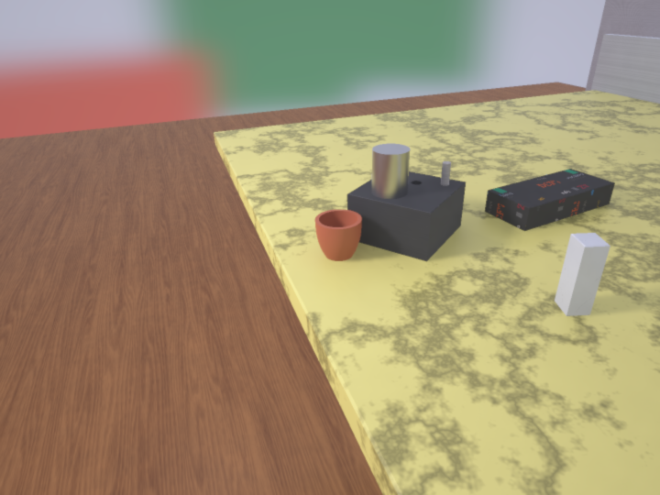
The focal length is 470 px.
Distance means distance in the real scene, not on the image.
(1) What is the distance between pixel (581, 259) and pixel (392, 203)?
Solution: 19 centimeters
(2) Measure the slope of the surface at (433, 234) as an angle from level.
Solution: 90°
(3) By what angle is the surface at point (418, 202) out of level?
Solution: 0°
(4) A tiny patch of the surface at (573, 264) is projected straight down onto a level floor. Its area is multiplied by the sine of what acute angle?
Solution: 0°
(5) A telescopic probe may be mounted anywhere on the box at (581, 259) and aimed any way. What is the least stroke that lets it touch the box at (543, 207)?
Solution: 14 centimeters
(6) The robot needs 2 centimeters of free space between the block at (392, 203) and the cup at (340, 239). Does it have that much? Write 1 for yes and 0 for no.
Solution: 0
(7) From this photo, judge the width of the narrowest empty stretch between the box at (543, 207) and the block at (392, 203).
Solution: 5 centimeters
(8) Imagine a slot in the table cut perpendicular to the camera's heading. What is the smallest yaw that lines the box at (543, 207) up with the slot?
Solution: 28°
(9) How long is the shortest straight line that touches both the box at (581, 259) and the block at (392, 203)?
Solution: 13 centimeters
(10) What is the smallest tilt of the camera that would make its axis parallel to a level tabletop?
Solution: 29°
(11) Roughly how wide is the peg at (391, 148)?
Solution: 4 centimeters
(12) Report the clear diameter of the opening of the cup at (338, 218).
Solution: 4 centimeters
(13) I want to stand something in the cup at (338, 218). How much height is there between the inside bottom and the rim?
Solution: 4 centimeters
